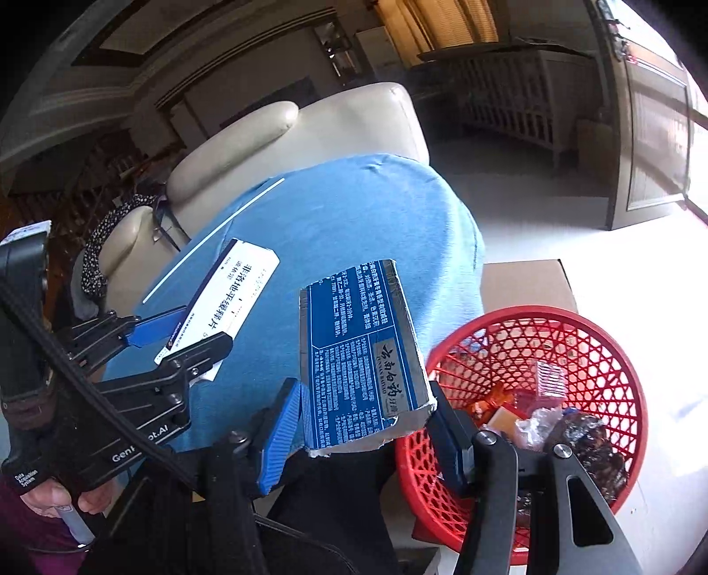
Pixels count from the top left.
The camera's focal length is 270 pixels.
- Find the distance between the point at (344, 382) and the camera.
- I'd estimate 10.8 cm.
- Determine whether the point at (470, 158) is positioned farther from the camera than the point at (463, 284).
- Yes.
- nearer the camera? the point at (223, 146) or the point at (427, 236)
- It's the point at (427, 236).
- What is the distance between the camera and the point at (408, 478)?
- Maybe 18.1 cm.
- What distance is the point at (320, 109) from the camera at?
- Maybe 67.5 cm.
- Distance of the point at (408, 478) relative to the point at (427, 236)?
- ~24.5 cm
